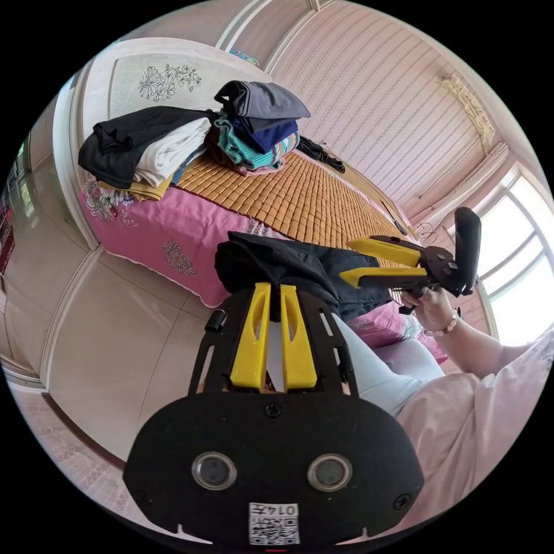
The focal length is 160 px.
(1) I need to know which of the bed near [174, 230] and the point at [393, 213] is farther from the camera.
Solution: the point at [393, 213]
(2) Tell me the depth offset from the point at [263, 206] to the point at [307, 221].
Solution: 67 mm
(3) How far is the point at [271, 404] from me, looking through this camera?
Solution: 48 mm
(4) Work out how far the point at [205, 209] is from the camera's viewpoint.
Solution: 367 mm
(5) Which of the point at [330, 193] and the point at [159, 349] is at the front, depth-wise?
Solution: the point at [159, 349]
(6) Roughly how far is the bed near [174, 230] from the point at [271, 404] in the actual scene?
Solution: 426 mm
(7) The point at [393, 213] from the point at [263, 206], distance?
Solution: 1606 mm
